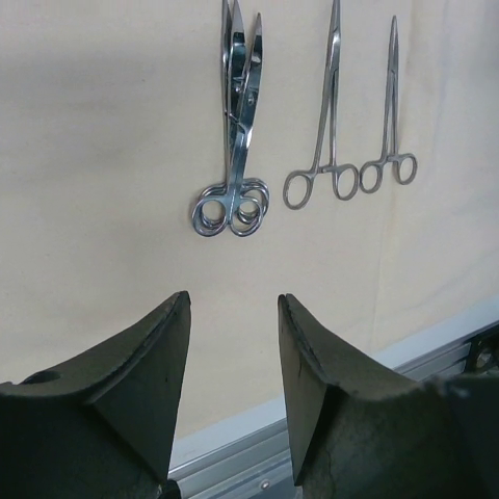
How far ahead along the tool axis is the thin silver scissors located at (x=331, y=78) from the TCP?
18.7 cm
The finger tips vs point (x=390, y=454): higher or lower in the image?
higher
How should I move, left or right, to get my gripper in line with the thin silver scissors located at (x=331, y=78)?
right
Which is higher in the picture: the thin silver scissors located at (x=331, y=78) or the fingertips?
the thin silver scissors located at (x=331, y=78)
